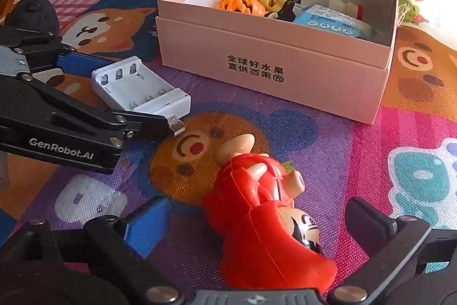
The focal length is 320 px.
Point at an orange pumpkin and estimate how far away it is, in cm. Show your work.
Pixel: (243, 4)
Opposite edges: (220, 0), (264, 7)
Apparent span = sqrt((264 - 220)^2 + (7 - 0)^2) = 45 px
Actual span: about 4.6 cm
Distance = focal length * actual span / apparent span = 320 * 4.6 / 45 = 32.7 cm
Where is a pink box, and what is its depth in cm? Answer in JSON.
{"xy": [336, 73], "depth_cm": 22.3}
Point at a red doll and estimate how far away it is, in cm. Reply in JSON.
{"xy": [272, 244], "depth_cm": 11.0}
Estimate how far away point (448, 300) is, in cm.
4.8
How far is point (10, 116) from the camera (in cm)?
11.0
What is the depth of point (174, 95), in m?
0.233
